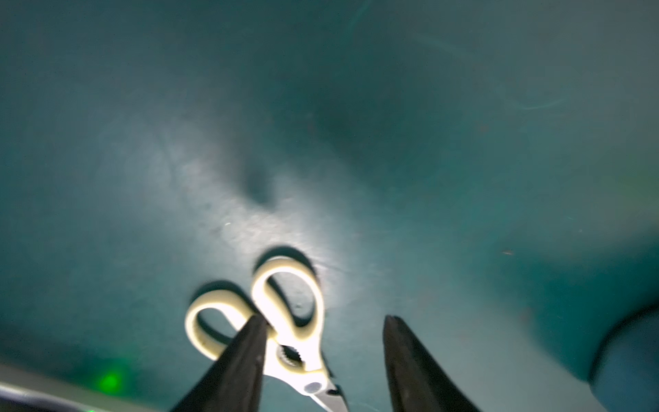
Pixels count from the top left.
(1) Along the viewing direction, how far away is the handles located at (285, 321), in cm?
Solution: 14.7 cm.
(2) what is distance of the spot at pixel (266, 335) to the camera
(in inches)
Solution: 3.5 in.
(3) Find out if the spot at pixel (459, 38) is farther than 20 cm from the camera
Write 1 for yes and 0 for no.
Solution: 0
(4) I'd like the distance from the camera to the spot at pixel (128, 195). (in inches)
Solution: 4.5 in.
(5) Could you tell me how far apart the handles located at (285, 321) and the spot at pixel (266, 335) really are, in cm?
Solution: 6.3 cm.
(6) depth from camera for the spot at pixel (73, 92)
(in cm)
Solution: 9.5 cm.
